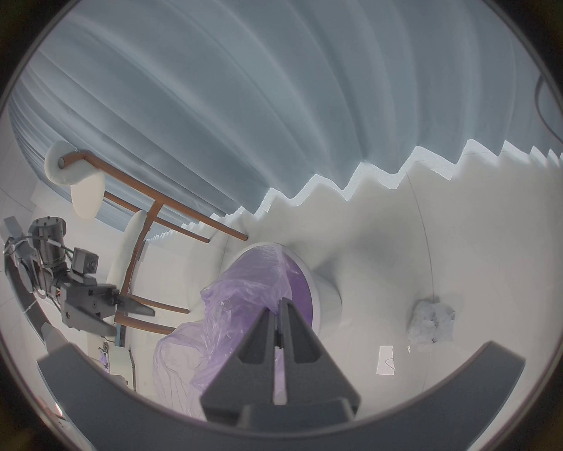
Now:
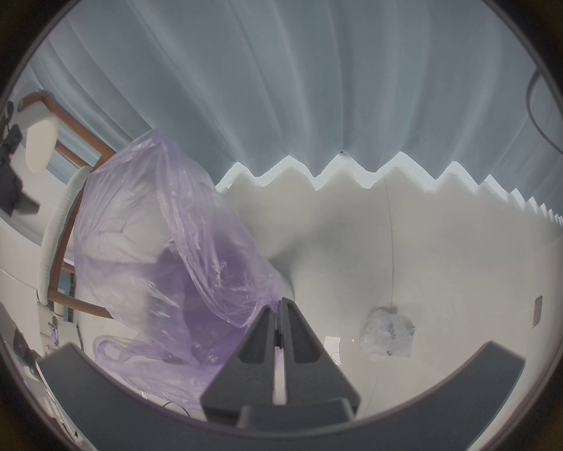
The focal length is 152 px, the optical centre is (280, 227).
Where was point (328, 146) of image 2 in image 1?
[349, 158]
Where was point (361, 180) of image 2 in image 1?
[386, 182]
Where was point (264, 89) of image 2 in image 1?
[282, 123]
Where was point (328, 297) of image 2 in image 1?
[372, 296]
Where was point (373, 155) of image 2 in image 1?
[390, 158]
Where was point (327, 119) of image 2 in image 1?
[342, 137]
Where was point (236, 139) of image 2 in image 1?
[268, 169]
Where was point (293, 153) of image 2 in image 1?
[319, 171]
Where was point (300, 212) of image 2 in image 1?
[335, 223]
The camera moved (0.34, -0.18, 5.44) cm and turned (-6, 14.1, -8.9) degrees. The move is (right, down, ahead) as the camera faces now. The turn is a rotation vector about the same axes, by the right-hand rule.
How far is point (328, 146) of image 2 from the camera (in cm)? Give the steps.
In image 1: (349, 158)
Lens distortion: too large to triangulate
Depth: about 37.7 cm
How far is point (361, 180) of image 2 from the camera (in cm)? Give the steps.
In image 1: (386, 182)
Lens distortion: too large to triangulate
Depth: about 42.0 cm
